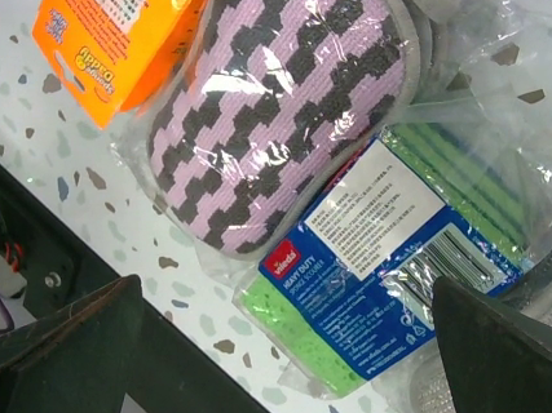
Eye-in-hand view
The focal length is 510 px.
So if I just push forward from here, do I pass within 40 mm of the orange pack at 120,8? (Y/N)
N
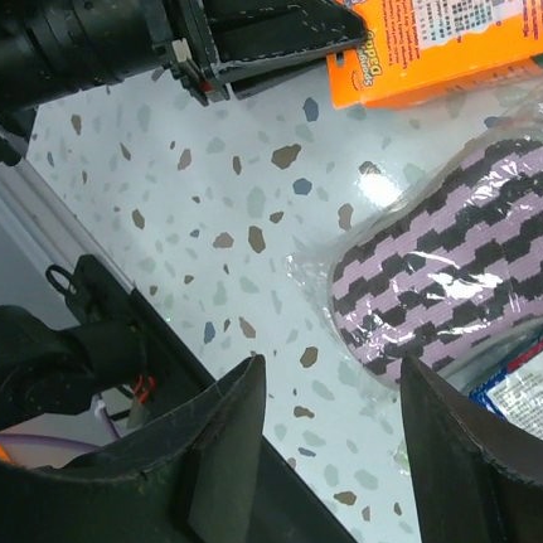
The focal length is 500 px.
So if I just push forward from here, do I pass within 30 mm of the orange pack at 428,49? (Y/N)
N
